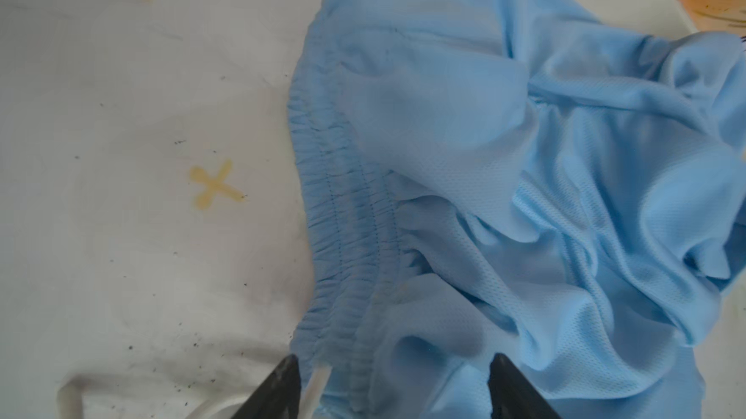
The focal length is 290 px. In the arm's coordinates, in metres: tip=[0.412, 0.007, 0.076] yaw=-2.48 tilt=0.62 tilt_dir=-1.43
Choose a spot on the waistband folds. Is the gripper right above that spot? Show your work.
Waistband folds: pixel (352, 274)
Spot straight below the gripper: (356, 319)
Gap right in the picture: about -0.006 m
Gap up in the picture: about 0.025 m
Picture right, in the arm's axes = (cos(yaw), sin(yaw)) = (cos(-2.48), sin(-2.48)) = (-0.789, -0.614)
Picture up, in the arm's axes = (-sin(yaw), cos(yaw)) = (0.614, -0.789)
Move = gap right * picture right + gap up * picture up = -0.006 * (-0.789, -0.614) + 0.025 * (0.614, -0.789) = (0.020, -0.016) m
Target = tip + move = (0.412, 0.007) + (0.020, -0.016) = (0.432, -0.009) m
Length of the move = sqrt(0.020^2 + (-0.016)^2) = 0.026 m
Lined up (within 0.02 m)? 0.026 >= 0.02, so no
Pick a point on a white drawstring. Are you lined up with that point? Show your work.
White drawstring: pixel (70, 405)
Spot straight below the gripper: (356, 319)
Gap right in the picture: about -0.114 m
Gap up in the picture: about -0.020 m
Picture right, in the arm's axes = (cos(yaw), sin(yaw)) = (cos(-2.48), sin(-2.48)) = (-0.789, -0.614)
Picture up, in the arm's axes = (-sin(yaw), cos(yaw)) = (0.614, -0.789)
Move = gap right * picture right + gap up * picture up = -0.114 * (-0.789, -0.614) + (-0.020) * (0.614, -0.789) = (0.078, 0.086) m
Target = tip + move = (0.412, 0.007) + (0.078, 0.086) = (0.490, 0.093) m
Length of the move = sqrt(0.078^2 + 0.086^2) = 0.116 m
Lined up (within 0.02 m)? 0.116 >= 0.02, so no
